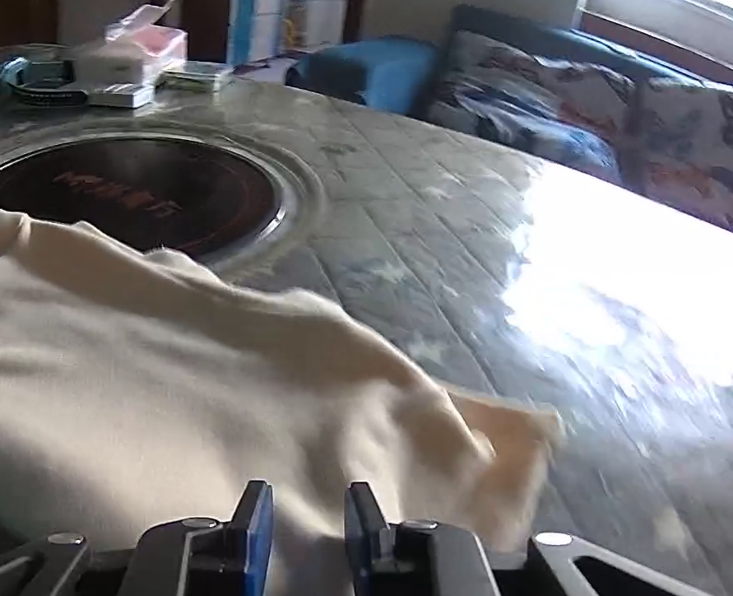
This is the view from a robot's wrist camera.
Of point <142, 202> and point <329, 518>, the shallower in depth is point <329, 518>.
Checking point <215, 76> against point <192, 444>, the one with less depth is point <192, 444>.
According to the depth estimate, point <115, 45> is 22.5 inches from the camera.
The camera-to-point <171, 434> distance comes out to 6.8 inches.
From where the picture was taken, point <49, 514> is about 5.5 inches away.
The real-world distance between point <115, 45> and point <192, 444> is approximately 21.6 inches.
